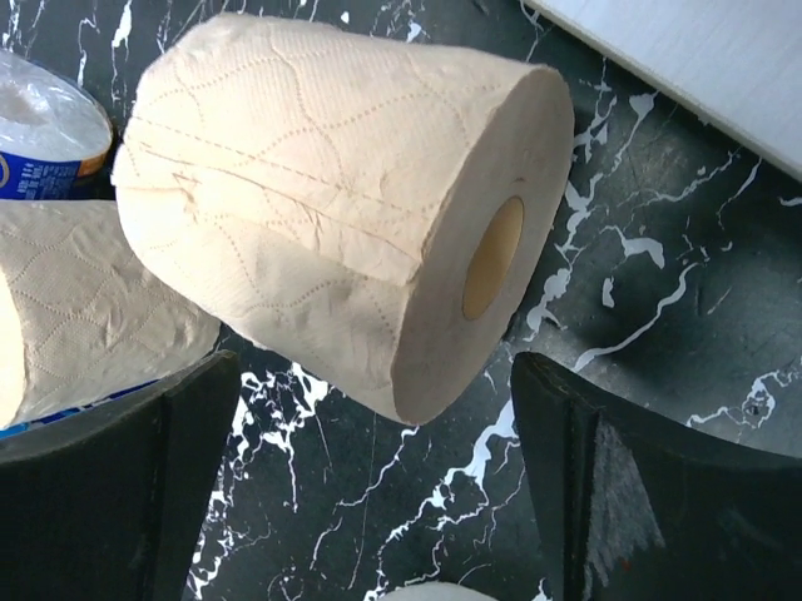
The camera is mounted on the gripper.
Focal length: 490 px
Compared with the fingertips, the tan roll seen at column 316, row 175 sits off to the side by 1.1 cm left.
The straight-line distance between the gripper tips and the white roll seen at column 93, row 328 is 16.3 cm.
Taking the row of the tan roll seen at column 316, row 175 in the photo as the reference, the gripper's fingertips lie below it.
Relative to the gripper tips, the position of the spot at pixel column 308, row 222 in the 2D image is higher.
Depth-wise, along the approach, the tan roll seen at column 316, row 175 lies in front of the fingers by 1.3 cm.
